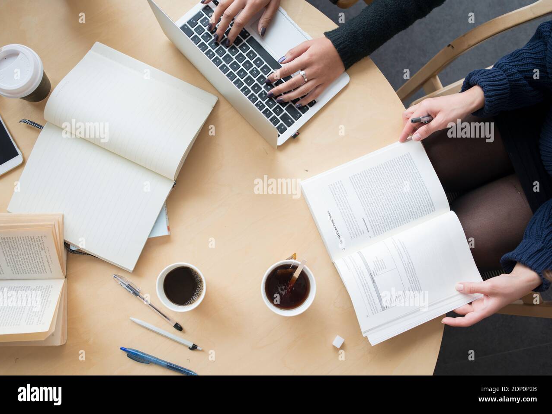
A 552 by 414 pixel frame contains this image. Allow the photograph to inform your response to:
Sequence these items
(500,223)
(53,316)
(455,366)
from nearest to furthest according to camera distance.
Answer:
(53,316) → (500,223) → (455,366)

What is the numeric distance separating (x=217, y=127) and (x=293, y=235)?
311mm

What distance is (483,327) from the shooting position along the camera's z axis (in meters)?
1.64

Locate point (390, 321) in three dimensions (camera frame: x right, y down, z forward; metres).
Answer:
(0.25, 0.25, 0.84)

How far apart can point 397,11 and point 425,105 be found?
23cm

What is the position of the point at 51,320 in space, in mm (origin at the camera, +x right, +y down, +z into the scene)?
(-472, 239, 808)

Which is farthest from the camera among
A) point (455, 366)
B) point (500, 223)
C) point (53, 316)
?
point (455, 366)

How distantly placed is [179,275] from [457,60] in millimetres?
1583

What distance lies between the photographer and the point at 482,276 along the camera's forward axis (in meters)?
1.12

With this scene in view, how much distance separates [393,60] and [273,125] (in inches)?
46.7

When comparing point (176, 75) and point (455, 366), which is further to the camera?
point (455, 366)

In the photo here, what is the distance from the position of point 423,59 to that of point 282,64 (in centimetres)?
110

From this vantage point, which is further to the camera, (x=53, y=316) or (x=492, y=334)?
(x=492, y=334)

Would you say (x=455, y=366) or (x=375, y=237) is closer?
(x=375, y=237)

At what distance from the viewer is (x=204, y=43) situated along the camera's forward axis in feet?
2.97

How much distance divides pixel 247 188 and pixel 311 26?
43cm

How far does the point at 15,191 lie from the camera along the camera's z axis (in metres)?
0.87

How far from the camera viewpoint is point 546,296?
1.65 meters

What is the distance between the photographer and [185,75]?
0.92 metres

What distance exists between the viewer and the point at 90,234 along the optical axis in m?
0.86

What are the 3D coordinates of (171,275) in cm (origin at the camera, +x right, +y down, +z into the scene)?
(-23, 15, 86)

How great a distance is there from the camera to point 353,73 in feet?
3.04

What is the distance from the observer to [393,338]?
0.87m
